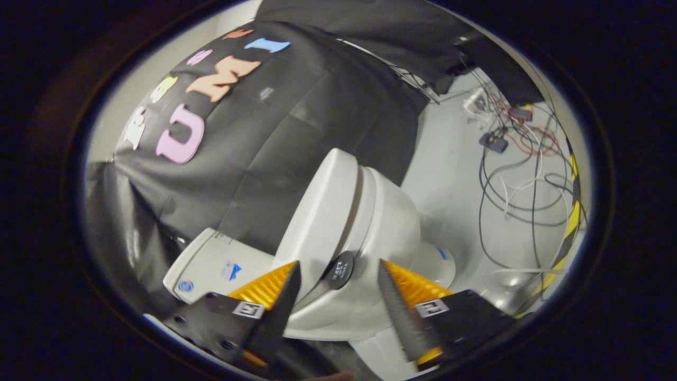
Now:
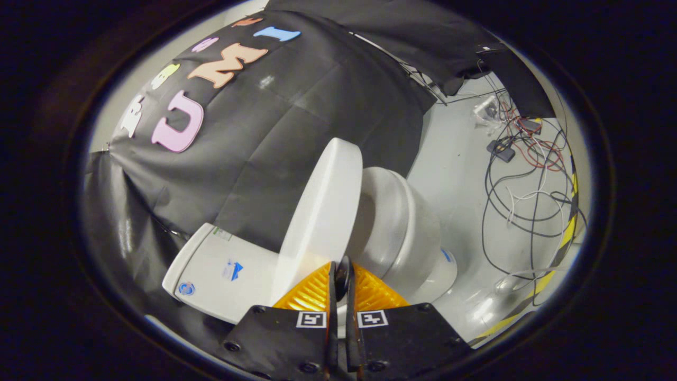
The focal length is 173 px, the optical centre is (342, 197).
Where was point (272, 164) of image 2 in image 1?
[270, 172]
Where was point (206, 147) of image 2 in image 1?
[207, 158]
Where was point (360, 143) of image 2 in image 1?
[354, 148]
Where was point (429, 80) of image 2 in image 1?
[421, 81]
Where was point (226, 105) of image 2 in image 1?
[224, 117]
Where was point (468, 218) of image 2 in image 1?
[465, 214]
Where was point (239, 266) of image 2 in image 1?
[237, 268]
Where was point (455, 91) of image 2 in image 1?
[446, 89]
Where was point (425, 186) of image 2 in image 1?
[421, 185]
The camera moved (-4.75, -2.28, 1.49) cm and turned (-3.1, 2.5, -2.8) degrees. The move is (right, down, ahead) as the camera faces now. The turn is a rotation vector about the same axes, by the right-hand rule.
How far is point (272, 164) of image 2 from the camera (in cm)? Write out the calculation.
Match in image 1: (270, 172)
Lens distortion: too large to triangulate
Depth by eye ≈ 66.2 cm
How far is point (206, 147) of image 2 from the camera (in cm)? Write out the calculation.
Match in image 1: (207, 158)
Lens distortion: too large to triangulate
Depth by eye ≈ 56.2 cm
